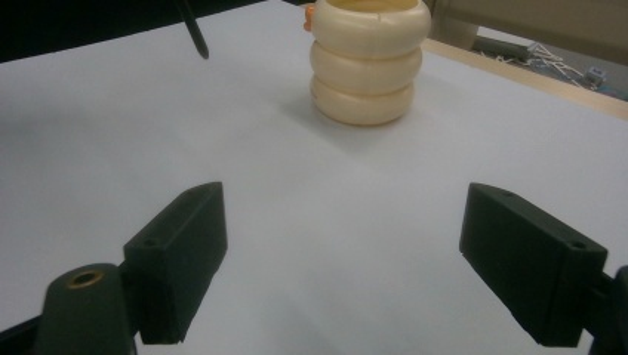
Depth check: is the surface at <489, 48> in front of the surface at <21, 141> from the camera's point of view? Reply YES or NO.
NO
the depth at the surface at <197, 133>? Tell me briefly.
Roughly 296 mm.
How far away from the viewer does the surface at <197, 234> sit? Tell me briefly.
Somewhere near 81 mm.
